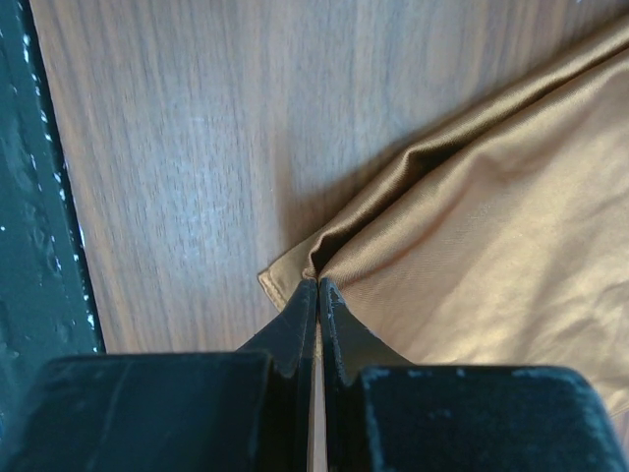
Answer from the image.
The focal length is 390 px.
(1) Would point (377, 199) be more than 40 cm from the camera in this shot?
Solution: no
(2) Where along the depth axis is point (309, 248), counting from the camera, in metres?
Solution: 0.199 m
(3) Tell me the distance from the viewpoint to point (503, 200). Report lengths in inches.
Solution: 7.9 in
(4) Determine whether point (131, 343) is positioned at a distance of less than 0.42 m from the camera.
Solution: yes
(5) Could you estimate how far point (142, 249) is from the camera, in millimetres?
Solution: 193 mm
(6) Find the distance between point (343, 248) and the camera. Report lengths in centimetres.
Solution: 19.6 cm
